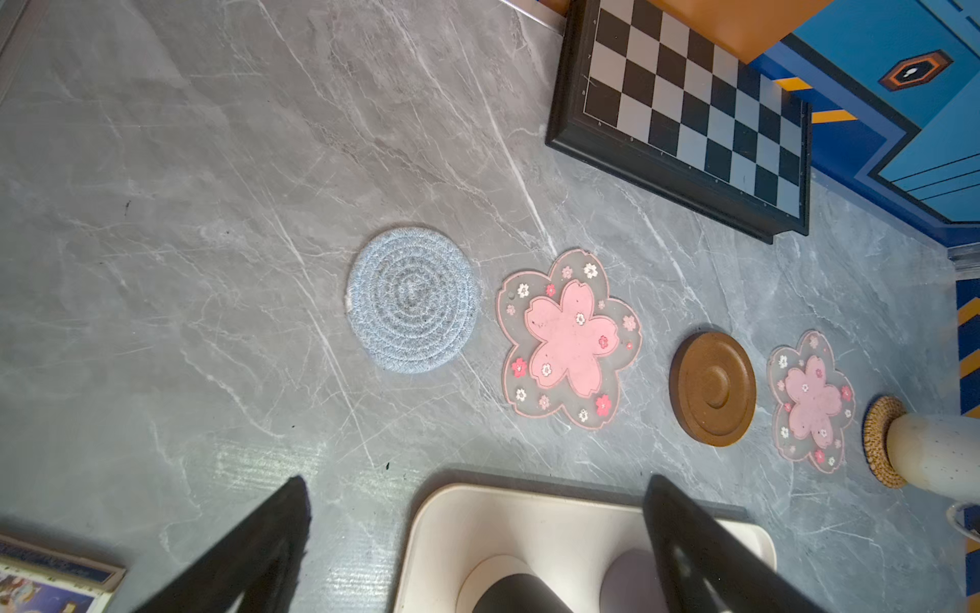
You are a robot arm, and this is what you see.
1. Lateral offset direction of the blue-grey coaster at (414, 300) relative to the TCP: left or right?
Left, I think.
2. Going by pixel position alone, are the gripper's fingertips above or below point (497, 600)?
The gripper's fingertips appear above point (497, 600) in the 2D image.
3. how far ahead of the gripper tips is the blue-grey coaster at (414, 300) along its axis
183mm along the approach axis.
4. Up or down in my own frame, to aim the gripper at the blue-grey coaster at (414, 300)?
You'd move down.
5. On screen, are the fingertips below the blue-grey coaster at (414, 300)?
Yes.
